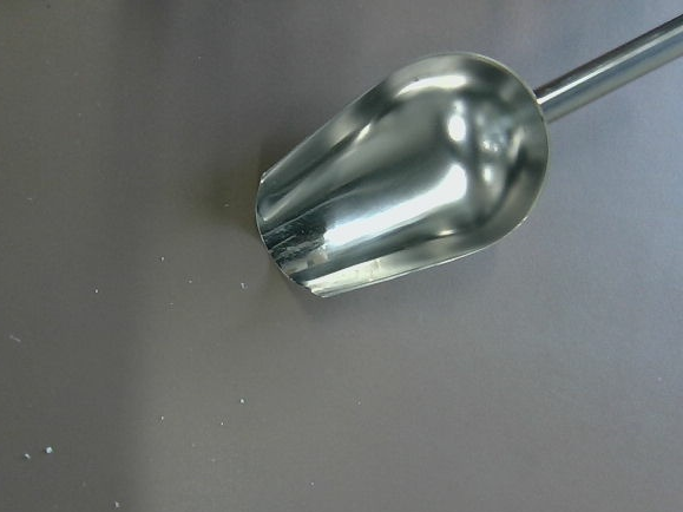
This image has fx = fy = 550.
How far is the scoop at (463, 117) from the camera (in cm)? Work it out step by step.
Actual size ≈ 8.9 cm
Edges: (422, 60), (529, 209)
Size in pixels = √((529 - 422)² + (209 - 60)²) = 183 px
Depth = focal length · actual size / size in pixels = 550 · 8.9 / 183 = 26.7 cm
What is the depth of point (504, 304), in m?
0.313
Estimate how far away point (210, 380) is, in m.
0.292
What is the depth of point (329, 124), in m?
0.266
